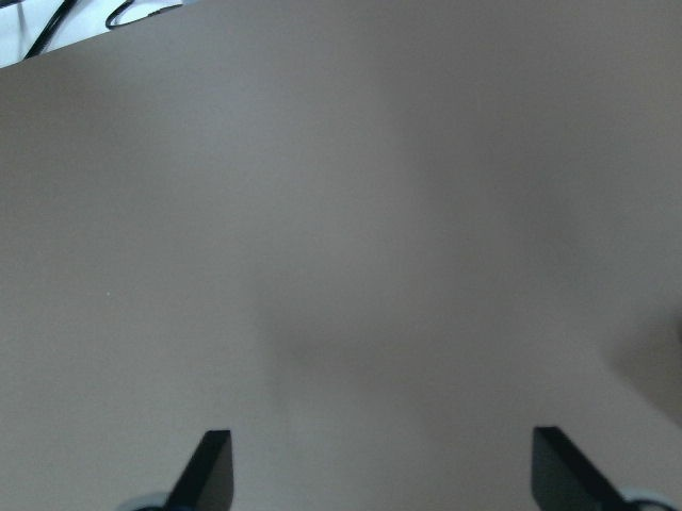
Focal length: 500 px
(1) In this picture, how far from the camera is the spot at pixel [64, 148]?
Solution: About 267 mm.
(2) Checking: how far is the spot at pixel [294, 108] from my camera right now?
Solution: About 269 mm.
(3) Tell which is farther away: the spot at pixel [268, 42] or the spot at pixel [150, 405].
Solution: The spot at pixel [268, 42].
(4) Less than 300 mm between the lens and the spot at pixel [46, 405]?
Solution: Yes.
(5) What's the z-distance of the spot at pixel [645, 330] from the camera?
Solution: About 223 mm.
